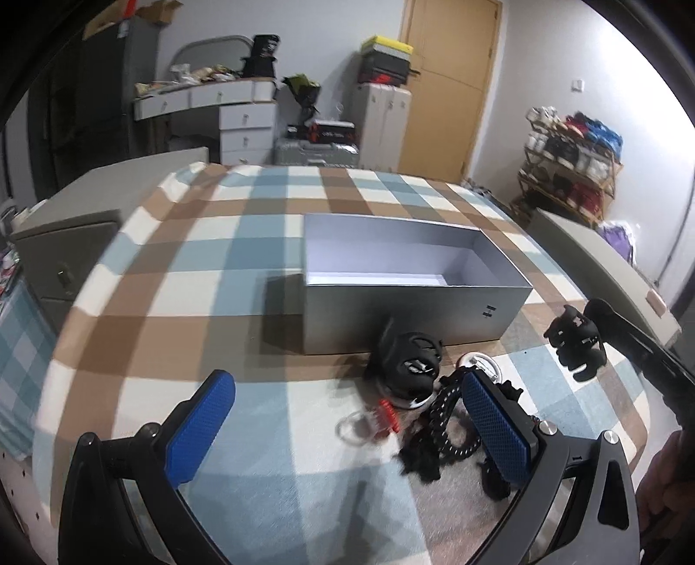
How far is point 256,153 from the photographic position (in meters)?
1.427

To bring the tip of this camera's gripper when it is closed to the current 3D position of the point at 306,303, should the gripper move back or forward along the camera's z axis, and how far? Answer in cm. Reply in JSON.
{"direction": "forward", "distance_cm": 2.8}

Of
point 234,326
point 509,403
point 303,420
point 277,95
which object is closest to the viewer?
point 509,403

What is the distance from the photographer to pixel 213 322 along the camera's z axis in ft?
0.640

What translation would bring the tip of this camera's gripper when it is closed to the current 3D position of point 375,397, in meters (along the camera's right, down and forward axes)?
(0.018, 0.032, 0.038)

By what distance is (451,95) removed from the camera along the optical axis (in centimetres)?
167.0

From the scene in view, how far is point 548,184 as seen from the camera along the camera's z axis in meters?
1.170

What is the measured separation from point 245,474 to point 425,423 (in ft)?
0.378

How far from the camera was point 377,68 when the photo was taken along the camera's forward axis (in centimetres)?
121.6

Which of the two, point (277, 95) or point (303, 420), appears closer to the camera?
point (303, 420)

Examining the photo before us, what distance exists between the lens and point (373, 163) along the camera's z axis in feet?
5.135

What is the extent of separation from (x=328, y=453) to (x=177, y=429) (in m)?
0.098

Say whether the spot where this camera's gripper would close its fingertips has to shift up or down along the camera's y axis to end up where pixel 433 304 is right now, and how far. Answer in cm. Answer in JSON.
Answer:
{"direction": "up", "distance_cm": 3.0}

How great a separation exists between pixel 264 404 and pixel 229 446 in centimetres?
3.6

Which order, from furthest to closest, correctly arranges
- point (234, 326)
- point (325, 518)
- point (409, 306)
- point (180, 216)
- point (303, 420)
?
point (180, 216)
point (234, 326)
point (409, 306)
point (303, 420)
point (325, 518)

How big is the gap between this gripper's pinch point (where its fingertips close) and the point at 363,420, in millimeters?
50

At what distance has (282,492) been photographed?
0.374 feet

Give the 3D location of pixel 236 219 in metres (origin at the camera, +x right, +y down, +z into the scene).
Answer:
(-0.147, -0.103, 0.323)

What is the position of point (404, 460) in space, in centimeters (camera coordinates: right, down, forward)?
(3.4, 9.8, 13.7)

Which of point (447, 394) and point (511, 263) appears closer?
point (447, 394)

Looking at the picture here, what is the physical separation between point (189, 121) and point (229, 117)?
560mm

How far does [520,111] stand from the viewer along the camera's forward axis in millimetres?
1426

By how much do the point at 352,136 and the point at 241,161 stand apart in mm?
717

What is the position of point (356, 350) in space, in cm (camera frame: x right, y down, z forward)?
(0.6, 3.9, 19.4)

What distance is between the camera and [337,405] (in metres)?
0.161

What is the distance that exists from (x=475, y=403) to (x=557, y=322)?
0.275ft
